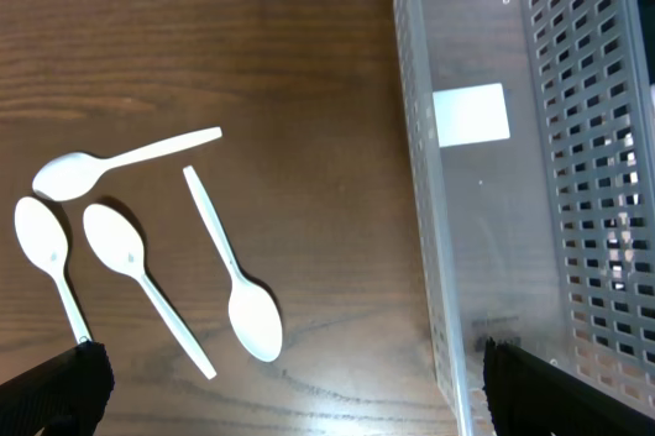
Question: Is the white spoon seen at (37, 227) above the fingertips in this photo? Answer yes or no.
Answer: Yes.

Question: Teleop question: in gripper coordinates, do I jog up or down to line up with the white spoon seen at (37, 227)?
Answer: Down.

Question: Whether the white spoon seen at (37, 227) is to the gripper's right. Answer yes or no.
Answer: No.

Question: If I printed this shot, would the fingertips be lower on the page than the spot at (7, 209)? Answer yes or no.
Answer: Yes.

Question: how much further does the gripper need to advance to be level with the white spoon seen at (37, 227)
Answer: Roughly 222 mm.

